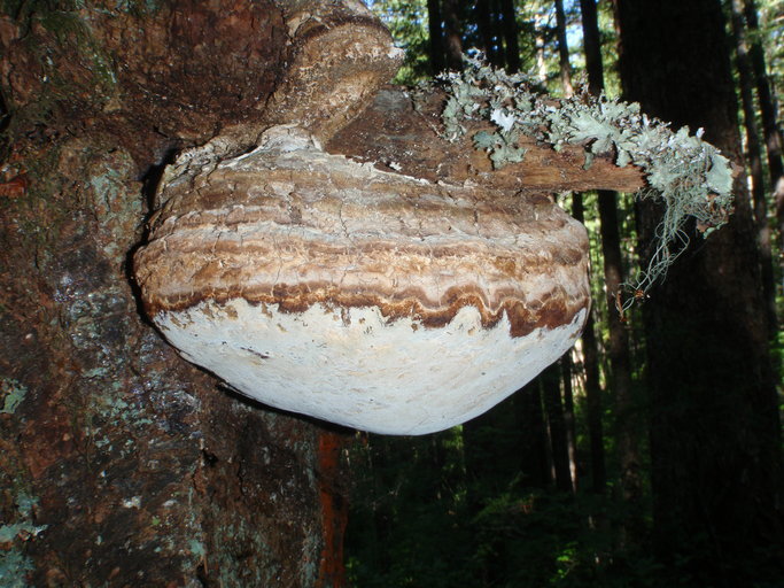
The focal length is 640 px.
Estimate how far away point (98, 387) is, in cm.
37.5
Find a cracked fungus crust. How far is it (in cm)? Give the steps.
Position in the image: (359, 285)
Endpoints: (139, 254), (583, 316)
Size in the image = √((583 − 139)² + (316 − 254)²) = 448 px
True size ≈ 25.0 cm
Depth = focal length × true size ÷ size in the image = 640 × 25.0 ÷ 448 = 35.7 cm
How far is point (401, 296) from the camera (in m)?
0.341
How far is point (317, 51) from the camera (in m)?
0.376
